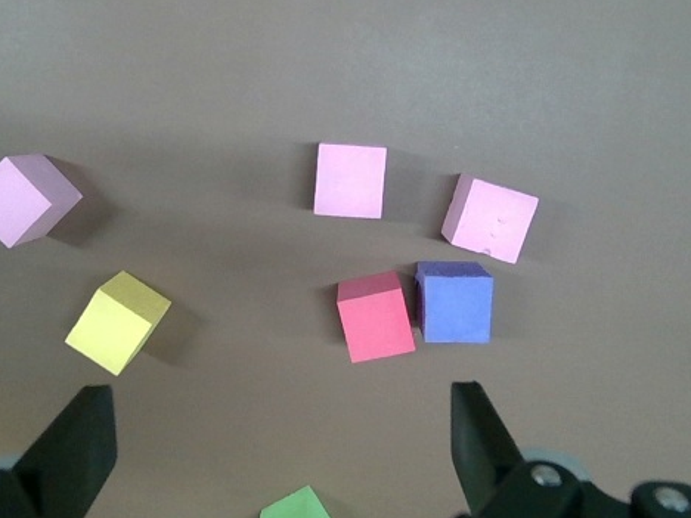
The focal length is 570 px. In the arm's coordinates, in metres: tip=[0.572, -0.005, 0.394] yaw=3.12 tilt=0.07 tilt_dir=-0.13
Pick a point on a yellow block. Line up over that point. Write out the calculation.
Yellow block: pixel (123, 312)
Where the gripper would land: (333, 207)
Error right in the picture ≈ -0.192 m
Error up in the picture ≈ -0.095 m
Picture right, in the arm's axes = (cos(yaw), sin(yaw)) = (cos(3.12), sin(3.12)) = (-1.000, 0.022)
Picture up, in the arm's axes = (-sin(yaw), cos(yaw)) = (-0.022, -1.000)
Move = error right · picture right + error up · picture up = -0.192 · (-1.000, 0.022) + (-0.095) · (-0.022, -1.000) = (0.194, 0.091) m
Target = tip + move = (0.572, -0.005) + (0.194, 0.091) = (0.766, 0.086) m
Distance to move = √(0.194² + 0.091²) = 0.214 m
Lined up to begin with (within 0.02 m)? 0.214 ≥ 0.02, so no
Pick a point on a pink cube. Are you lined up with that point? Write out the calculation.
Pink cube: pixel (372, 312)
Where the gripper would land: (333, 207)
Error right in the picture ≈ 0.035 m
Error up in the picture ≈ -0.094 m
Picture right, in the arm's axes = (cos(yaw), sin(yaw)) = (cos(3.12), sin(3.12)) = (-1.000, 0.022)
Picture up, in the arm's axes = (-sin(yaw), cos(yaw)) = (-0.022, -1.000)
Move = error right · picture right + error up · picture up = 0.035 · (-1.000, 0.022) + (-0.094) · (-0.022, -1.000) = (-0.033, 0.095) m
Target = tip + move = (0.572, -0.005) + (-0.033, 0.095) = (0.539, 0.090) m
Distance to move = √((-0.033)² + 0.095²) = 0.101 m
Lined up (within 0.02 m)? 0.101 ≥ 0.02, so no
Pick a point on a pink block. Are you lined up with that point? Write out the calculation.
Pink block: pixel (25, 195)
Where the gripper would land: (333, 207)
Error right in the picture ≈ -0.273 m
Error up in the picture ≈ 0.013 m
Picture right, in the arm's axes = (cos(yaw), sin(yaw)) = (cos(3.12), sin(3.12)) = (-1.000, 0.022)
Picture up, in the arm's axes = (-sin(yaw), cos(yaw)) = (-0.022, -1.000)
Move = error right · picture right + error up · picture up = -0.273 · (-1.000, 0.022) + 0.013 · (-0.022, -1.000) = (0.273, -0.019) m
Target = tip + move = (0.572, -0.005) + (0.273, -0.019) = (0.845, -0.024) m
Distance to move = √(0.273² + (-0.019)²) = 0.274 m
Lined up (within 0.02 m)? 0.274 ≥ 0.02, so no
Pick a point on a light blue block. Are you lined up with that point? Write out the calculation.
Light blue block: pixel (455, 287)
Where the gripper would land: (333, 207)
Error right in the picture ≈ 0.108 m
Error up in the picture ≈ -0.071 m
Picture right, in the arm's axes = (cos(yaw), sin(yaw)) = (cos(3.12), sin(3.12)) = (-1.000, 0.022)
Picture up, in the arm's axes = (-sin(yaw), cos(yaw)) = (-0.022, -1.000)
Move = error right · picture right + error up · picture up = 0.108 · (-1.000, 0.022) + (-0.071) · (-0.022, -1.000) = (-0.106, 0.073) m
Target = tip + move = (0.572, -0.005) + (-0.106, 0.073) = (0.466, 0.068) m
Distance to move = √((-0.106)² + 0.073²) = 0.129 m
Lined up (within 0.02 m)? 0.129 ≥ 0.02, so no
